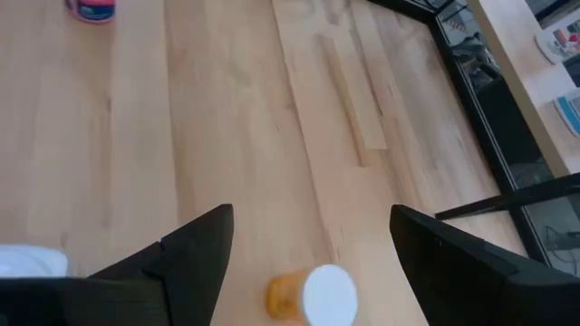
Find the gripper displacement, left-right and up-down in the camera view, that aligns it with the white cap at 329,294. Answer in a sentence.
0.016 m to the right and 0.095 m down should do it.
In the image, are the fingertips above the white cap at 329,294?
Yes.
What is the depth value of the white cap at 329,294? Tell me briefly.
0.197 m or so.
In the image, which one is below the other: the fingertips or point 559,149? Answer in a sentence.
The fingertips appear below point 559,149 in the image.
